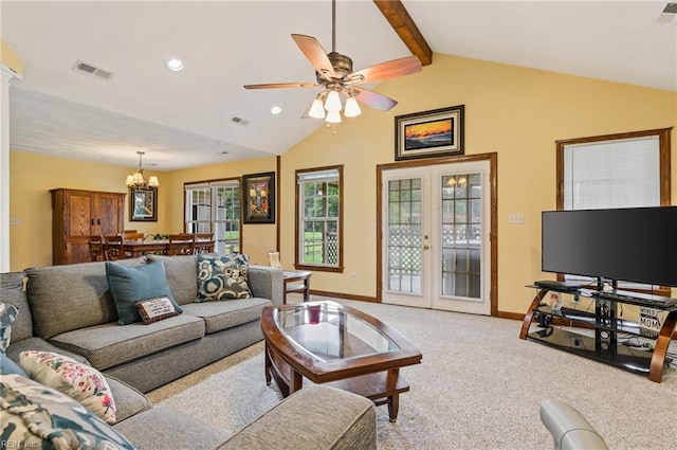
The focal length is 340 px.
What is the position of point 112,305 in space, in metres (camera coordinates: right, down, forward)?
(-1.68, 0.60, 2.51)

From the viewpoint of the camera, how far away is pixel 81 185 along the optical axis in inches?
260

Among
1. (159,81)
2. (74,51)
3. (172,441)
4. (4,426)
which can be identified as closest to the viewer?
(4,426)

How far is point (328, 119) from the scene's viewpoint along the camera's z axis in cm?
264

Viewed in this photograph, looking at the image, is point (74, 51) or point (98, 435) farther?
point (74, 51)

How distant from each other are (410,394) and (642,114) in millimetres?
3714

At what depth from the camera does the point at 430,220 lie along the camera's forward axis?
4750 mm

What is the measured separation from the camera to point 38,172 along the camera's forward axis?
6020 mm

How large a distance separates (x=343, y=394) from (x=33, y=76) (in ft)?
13.3

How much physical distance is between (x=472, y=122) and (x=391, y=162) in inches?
47.7

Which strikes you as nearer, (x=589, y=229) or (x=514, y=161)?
(x=589, y=229)

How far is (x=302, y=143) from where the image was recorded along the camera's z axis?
5.97 m

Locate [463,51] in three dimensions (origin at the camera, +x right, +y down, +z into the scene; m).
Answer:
(1.60, -2.21, 4.29)

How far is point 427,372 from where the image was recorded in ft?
8.91

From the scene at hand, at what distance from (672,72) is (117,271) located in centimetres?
496

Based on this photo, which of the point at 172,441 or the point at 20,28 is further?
the point at 20,28

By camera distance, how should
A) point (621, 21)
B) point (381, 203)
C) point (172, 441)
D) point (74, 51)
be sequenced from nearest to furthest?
1. point (172, 441)
2. point (621, 21)
3. point (74, 51)
4. point (381, 203)

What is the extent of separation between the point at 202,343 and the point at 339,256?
3.11 metres

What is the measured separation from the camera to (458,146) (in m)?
4.54

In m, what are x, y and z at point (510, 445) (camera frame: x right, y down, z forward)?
(0.93, 1.19, 1.81)

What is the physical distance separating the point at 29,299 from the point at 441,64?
16.4ft

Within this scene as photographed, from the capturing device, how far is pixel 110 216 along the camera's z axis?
655 centimetres

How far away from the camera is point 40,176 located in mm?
6043
